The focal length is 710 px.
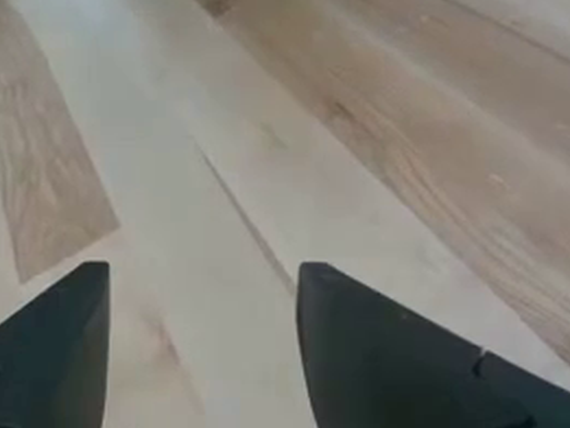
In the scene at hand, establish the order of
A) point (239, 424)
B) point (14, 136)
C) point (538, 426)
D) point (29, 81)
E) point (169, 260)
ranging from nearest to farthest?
point (538, 426) → point (239, 424) → point (169, 260) → point (14, 136) → point (29, 81)

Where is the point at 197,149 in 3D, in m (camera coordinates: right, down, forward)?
(-0.037, -0.027, 0.294)

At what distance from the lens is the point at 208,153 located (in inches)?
11.43

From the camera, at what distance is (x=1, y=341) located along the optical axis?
7.2 centimetres

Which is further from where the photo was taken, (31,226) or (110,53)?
(110,53)

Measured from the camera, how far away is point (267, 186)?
0.877ft

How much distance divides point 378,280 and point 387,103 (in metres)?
0.081

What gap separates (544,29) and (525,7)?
0.056 feet

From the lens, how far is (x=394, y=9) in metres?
0.315

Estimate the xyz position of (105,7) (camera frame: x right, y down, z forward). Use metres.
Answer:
(-0.108, -0.125, 0.408)

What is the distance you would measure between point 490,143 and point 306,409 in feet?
0.357

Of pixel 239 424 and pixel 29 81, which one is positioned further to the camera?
pixel 29 81

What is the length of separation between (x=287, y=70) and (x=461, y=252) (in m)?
0.123

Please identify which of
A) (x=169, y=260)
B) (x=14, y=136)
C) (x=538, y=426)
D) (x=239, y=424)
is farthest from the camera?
(x=14, y=136)

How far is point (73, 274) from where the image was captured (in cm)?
9.7

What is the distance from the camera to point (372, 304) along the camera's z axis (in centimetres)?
9.3

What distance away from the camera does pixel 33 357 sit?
6.9cm

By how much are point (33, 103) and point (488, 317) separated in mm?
258

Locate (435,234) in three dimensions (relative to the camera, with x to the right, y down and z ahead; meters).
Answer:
(0.044, 0.006, 0.233)

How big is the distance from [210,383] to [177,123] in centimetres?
13.2

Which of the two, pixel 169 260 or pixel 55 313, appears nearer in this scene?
pixel 55 313

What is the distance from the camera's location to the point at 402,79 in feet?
0.931

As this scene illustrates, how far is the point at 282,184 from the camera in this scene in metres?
0.266
